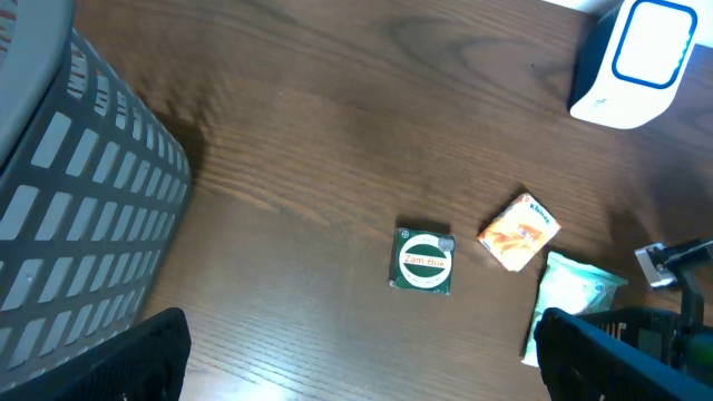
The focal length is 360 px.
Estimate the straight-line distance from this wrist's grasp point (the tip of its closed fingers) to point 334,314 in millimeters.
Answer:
315

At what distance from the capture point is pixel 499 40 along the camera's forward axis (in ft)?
1.501

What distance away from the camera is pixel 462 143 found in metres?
0.434

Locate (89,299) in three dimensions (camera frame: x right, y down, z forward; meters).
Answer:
(-0.183, 0.067, 0.244)

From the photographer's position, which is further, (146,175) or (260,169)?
(260,169)

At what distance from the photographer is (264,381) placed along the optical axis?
382mm

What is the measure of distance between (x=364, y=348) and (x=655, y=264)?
29.6cm

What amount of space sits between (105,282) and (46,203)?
106 millimetres

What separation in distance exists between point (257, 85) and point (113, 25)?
191mm

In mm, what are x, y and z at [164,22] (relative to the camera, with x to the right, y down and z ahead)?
(-235, -217, 435)

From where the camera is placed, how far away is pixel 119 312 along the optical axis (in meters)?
0.305

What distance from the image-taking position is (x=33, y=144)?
0.155 m

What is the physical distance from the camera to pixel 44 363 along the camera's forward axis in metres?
0.220

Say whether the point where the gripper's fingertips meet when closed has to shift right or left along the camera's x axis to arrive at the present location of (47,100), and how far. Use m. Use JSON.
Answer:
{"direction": "left", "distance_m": 0.134}

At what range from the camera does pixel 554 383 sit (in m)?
0.084

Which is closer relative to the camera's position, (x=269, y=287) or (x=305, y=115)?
(x=269, y=287)

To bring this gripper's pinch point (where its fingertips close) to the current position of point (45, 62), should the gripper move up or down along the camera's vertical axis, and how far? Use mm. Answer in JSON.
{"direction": "up", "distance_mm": 86}

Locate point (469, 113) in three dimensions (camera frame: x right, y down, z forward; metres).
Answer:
(0.136, -0.107, 0.440)

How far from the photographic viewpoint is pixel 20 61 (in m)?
0.134

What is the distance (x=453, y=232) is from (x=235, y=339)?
26.8 centimetres

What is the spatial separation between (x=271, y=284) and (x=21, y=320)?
22.7 centimetres

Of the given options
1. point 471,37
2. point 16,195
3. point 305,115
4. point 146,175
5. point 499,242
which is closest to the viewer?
point 16,195

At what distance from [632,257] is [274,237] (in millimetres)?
420

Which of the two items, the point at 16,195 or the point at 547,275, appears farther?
the point at 547,275

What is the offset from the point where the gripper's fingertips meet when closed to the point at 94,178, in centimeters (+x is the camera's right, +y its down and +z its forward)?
(-15.1, -4.7, 11.2)

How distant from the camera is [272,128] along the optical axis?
423 millimetres

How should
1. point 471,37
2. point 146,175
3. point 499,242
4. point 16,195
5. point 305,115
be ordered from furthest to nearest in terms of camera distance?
1. point 471,37
2. point 305,115
3. point 499,242
4. point 146,175
5. point 16,195
